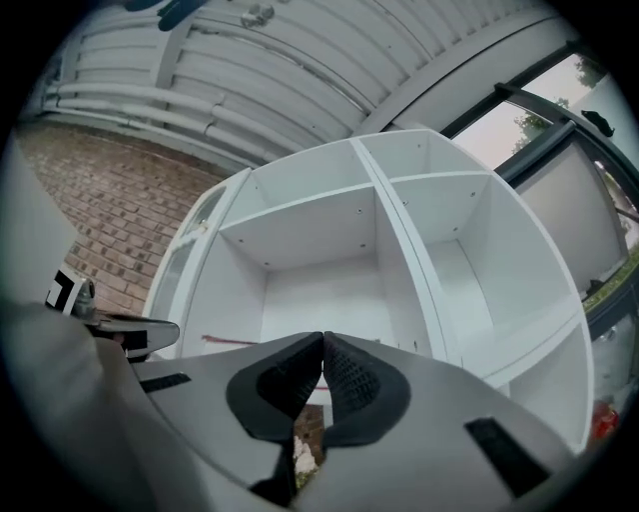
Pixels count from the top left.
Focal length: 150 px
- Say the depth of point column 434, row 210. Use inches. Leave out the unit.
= 12.9
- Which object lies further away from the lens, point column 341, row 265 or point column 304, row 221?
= point column 341, row 265
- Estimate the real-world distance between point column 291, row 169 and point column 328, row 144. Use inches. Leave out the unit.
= 7.0
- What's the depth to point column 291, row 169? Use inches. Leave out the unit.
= 21.8
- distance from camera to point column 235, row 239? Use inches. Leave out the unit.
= 15.7
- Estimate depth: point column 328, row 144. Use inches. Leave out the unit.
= 18.9
